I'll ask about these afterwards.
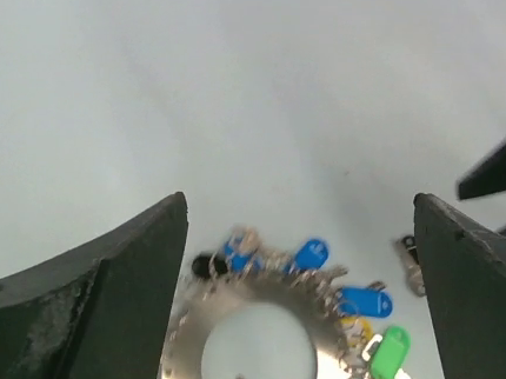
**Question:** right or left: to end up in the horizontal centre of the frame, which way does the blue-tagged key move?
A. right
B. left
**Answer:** B.

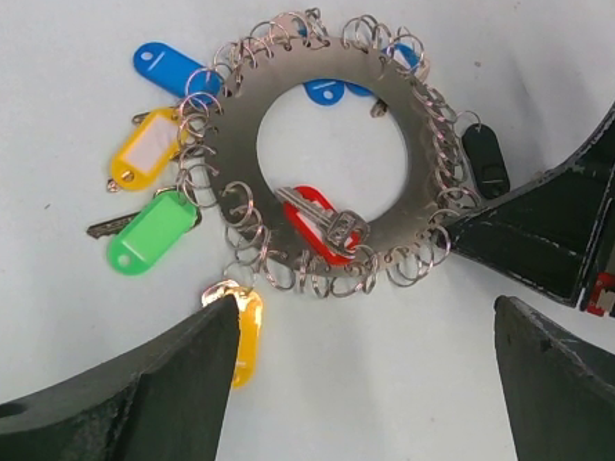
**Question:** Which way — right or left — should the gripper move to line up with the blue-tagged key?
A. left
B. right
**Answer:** A.

